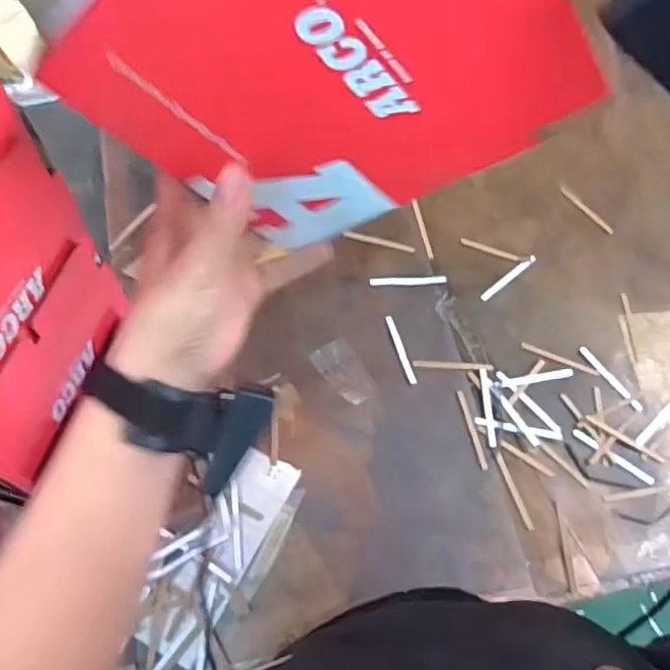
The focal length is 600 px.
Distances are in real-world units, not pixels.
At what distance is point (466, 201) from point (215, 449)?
1.882 ft

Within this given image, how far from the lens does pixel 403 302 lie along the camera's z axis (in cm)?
74.9

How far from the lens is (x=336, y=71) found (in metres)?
0.269

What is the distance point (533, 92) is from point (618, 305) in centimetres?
54.6

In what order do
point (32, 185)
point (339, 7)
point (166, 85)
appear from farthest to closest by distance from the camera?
point (32, 185), point (166, 85), point (339, 7)

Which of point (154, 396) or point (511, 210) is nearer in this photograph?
point (154, 396)

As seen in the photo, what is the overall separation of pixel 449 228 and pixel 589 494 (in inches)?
14.77

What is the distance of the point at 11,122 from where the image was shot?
34.7cm

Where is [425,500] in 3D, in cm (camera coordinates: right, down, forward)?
(9.8, 17.9, 63.5)

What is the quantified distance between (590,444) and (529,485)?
0.277ft

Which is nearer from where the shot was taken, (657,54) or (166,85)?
(657,54)

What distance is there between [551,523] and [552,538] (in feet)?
0.052

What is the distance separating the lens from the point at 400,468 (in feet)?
2.144

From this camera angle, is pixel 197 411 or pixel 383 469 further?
pixel 383 469

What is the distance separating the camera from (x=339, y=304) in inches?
29.46

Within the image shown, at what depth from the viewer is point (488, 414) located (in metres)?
0.675

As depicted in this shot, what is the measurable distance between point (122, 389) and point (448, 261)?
1.775 ft

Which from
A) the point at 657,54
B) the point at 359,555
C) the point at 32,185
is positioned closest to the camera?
the point at 657,54

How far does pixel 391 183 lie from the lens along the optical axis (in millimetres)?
331

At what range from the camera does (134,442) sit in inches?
12.60

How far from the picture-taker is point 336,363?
715 mm

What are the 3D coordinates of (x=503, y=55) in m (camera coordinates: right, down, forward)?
(0.070, -0.116, 0.256)

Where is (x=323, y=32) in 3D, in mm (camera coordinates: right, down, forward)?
(-4, -123, 253)
